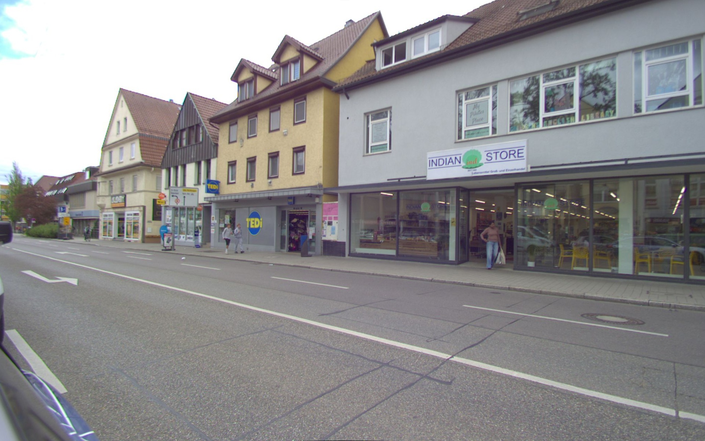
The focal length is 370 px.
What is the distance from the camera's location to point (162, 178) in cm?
3517

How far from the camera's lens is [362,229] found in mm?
18087

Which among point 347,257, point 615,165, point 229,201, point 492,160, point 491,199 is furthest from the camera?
point 229,201

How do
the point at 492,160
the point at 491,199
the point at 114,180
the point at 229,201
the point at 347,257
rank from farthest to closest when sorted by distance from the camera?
the point at 114,180 → the point at 229,201 → the point at 491,199 → the point at 347,257 → the point at 492,160

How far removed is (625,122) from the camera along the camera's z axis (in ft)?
34.8

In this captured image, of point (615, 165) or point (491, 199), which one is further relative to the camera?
point (491, 199)

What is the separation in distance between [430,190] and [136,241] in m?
30.0

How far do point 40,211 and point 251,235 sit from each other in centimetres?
5651

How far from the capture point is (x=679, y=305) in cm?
723

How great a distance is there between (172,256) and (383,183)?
12216mm

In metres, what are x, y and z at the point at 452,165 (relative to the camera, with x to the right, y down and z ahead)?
(3.75, -1.86, 12.99)

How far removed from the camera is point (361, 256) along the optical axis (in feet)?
55.8

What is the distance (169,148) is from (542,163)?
92.6 feet

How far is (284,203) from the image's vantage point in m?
20.5

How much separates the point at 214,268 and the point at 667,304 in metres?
12.8

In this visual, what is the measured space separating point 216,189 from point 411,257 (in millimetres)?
14691

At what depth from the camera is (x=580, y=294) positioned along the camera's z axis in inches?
327

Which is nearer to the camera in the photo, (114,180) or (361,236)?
(361,236)

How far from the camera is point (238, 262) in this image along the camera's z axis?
16.7 metres

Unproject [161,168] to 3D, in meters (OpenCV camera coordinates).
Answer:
(-17.48, -4.66, 34.56)

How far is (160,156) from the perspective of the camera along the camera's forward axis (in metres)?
35.2

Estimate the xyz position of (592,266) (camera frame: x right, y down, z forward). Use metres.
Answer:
(7.51, 1.41, 11.22)
